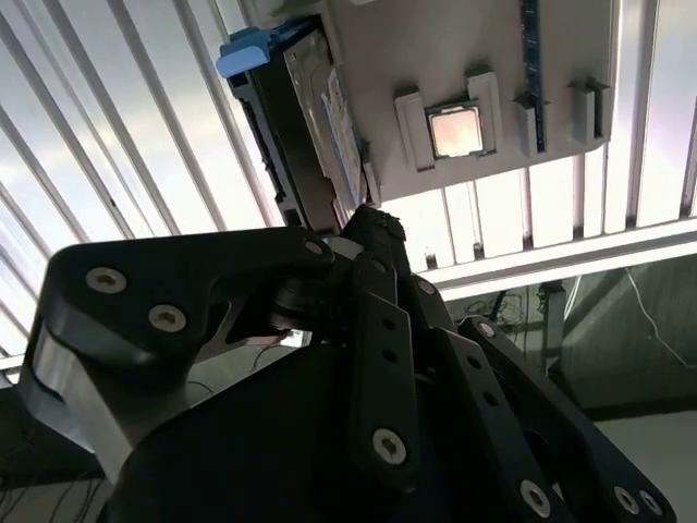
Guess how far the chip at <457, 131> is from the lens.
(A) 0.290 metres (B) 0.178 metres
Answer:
A
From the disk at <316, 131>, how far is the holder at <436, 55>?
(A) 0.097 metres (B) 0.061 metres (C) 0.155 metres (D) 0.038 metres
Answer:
C
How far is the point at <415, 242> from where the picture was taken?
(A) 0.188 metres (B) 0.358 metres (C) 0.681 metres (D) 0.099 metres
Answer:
B
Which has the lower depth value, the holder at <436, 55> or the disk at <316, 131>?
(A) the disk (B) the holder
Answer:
A
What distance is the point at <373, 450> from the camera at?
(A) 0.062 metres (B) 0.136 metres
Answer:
A
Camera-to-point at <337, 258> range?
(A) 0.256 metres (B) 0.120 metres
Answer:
B
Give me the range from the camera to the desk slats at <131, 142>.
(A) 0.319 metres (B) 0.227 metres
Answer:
A
